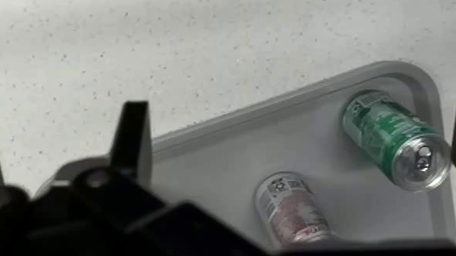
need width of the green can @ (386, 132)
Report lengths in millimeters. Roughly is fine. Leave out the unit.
53
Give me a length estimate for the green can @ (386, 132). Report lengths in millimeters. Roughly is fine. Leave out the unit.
109
